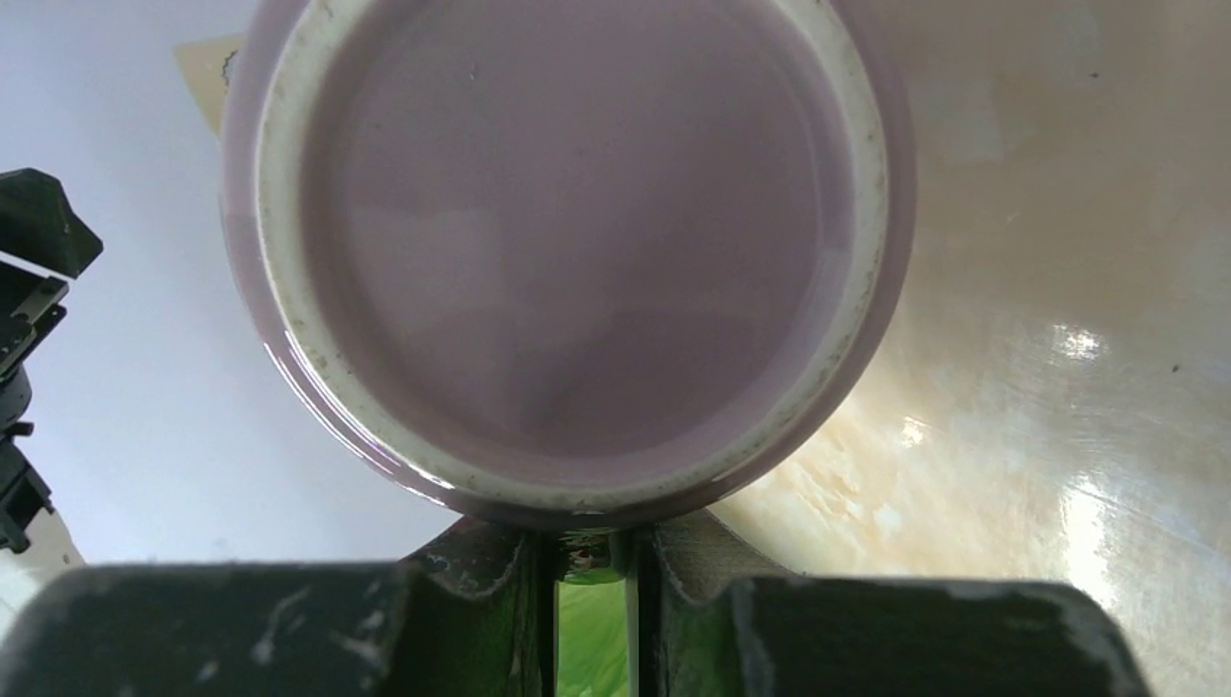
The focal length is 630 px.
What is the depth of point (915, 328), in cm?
12.9
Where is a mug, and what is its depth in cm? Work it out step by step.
Pixel: (571, 196)
Edge pixels: (232, 264), (905, 264)
Size in pixels = 905 - 232 = 673 px
Actual size ~ 8.2 cm
Distance = focal length * actual size / size in pixels = 630 * 8.2 / 673 = 7.7 cm
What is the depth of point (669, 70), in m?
0.07
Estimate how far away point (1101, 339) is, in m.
0.10
